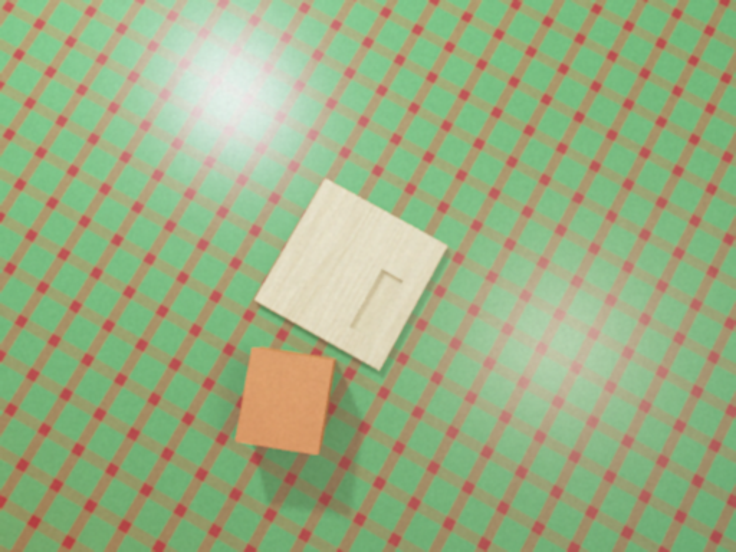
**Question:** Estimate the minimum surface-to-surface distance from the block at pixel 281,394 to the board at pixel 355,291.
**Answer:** ~1.0 cm.

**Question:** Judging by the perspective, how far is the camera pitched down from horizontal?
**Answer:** ~83°.

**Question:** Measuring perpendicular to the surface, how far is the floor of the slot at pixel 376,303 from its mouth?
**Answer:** ~0.7 cm.

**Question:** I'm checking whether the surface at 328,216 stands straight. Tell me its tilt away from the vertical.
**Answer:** ~90°.

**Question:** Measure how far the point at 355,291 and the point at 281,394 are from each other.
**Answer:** ~12.0 cm.

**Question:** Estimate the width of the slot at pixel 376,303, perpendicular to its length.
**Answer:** ~2.3 cm.

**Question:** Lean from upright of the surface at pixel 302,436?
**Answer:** ~90°.

